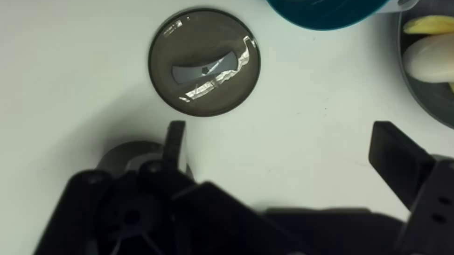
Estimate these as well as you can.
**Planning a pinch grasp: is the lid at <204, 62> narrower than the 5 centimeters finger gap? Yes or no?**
no

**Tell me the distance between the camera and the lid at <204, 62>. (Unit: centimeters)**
It's roughly 34.4 centimeters from the lens.

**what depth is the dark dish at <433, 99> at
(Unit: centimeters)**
Looks like 35.1 centimeters.

